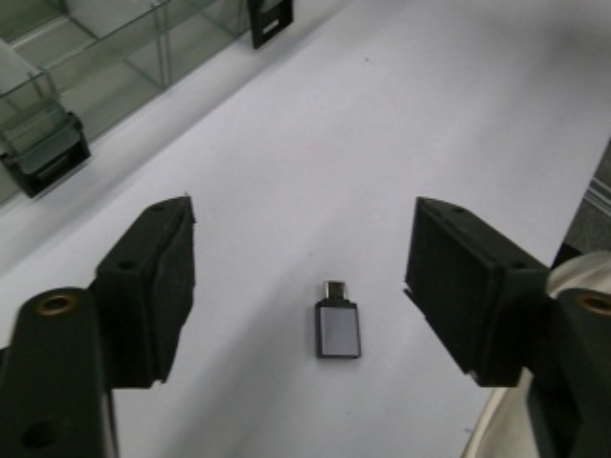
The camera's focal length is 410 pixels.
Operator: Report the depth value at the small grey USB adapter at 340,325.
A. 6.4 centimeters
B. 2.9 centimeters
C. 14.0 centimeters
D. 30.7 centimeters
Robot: C.
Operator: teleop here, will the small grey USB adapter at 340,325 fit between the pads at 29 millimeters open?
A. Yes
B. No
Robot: A.
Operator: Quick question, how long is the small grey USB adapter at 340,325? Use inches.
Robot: 1.0 inches
